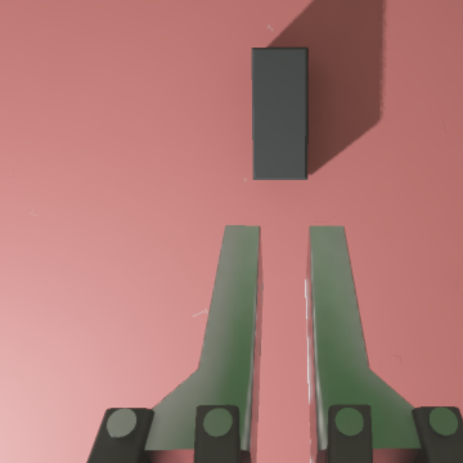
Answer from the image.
**Question:** Please say whether point [8, 459] lies to the right of the robot's hand. (Y/N)
**Answer:** N

**Question:** How far am I from the block @ [281, 113], measured at the fingertips? In cm, please. Just the number.
**Answer:** 12

